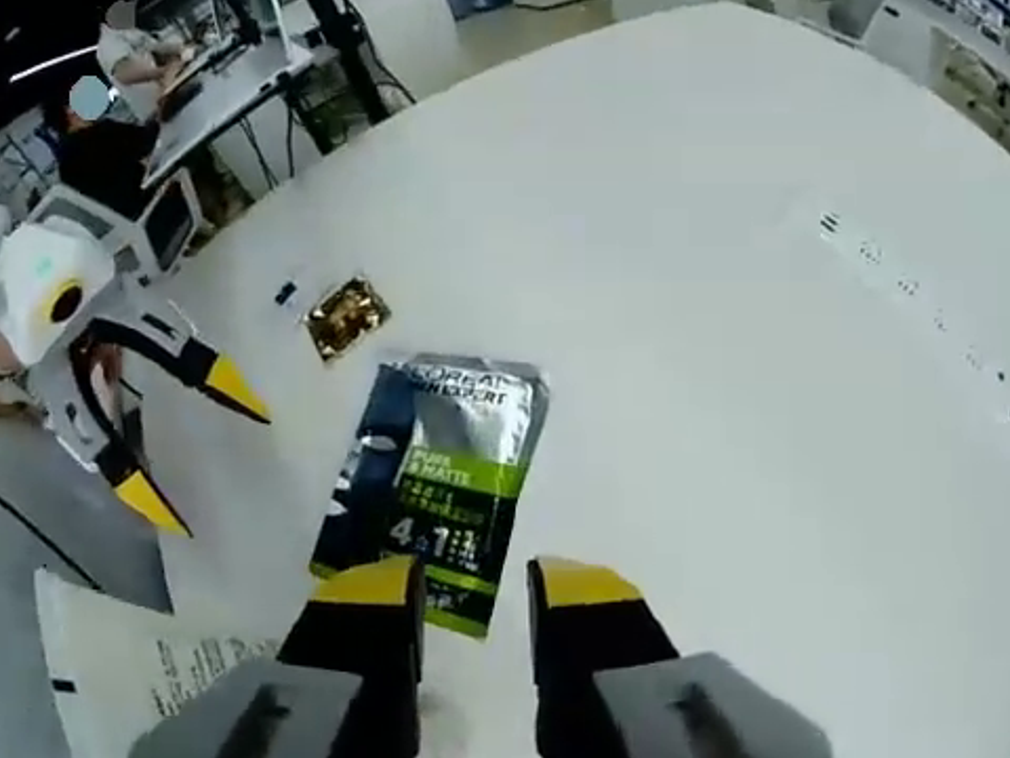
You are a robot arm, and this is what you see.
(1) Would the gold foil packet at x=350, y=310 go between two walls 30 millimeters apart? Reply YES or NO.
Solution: NO
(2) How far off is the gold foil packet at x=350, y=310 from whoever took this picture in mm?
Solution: 337 millimeters
